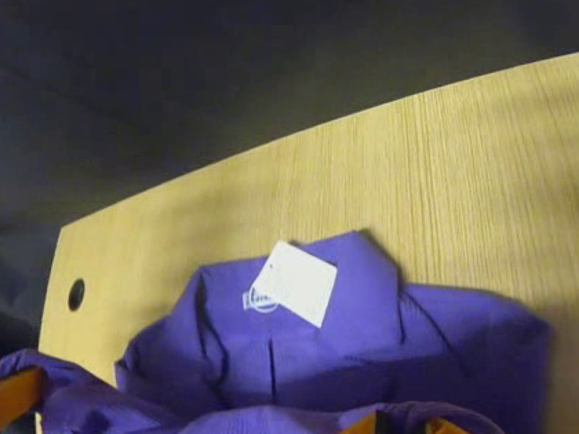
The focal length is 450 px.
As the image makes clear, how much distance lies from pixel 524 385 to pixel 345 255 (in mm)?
158

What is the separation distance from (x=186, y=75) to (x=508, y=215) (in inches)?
10.04

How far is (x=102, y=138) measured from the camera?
15.75 inches

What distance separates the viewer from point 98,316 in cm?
53.6

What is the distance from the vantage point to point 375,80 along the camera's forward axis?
33.6 cm

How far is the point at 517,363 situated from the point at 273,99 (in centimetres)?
28.9

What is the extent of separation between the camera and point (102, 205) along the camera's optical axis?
23.79 inches

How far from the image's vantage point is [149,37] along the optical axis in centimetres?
26.0

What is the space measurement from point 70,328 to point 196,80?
0.469 meters

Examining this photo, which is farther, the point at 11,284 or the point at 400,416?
the point at 11,284

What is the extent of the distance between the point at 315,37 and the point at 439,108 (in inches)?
5.27

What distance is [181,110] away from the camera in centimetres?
36.4

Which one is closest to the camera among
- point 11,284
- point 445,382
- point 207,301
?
point 445,382

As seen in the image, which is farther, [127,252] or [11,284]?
[11,284]

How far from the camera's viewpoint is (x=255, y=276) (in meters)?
0.369

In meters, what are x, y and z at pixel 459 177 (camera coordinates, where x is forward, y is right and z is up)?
(0.307, 0.124, 0.034)

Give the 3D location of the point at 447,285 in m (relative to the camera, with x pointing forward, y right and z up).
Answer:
(0.271, 0.101, -0.051)

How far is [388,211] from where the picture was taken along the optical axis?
33.3 centimetres

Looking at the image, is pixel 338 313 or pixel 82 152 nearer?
pixel 338 313

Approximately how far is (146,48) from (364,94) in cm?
18.3

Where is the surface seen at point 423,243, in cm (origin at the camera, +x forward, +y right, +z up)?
(30.2, 9.4, -2.1)

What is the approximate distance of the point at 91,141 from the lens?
1.320 ft

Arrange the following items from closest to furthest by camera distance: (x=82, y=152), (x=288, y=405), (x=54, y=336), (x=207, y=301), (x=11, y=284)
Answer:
(x=288, y=405) → (x=207, y=301) → (x=82, y=152) → (x=54, y=336) → (x=11, y=284)
